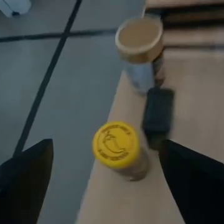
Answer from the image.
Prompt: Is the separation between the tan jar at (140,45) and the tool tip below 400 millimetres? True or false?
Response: true

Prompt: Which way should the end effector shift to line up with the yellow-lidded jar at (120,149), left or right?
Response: right

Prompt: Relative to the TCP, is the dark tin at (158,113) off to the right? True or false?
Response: true

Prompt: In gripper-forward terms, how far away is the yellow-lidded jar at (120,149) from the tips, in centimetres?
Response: about 7.9 centimetres

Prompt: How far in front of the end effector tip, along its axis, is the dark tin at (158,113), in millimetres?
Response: about 117 millimetres

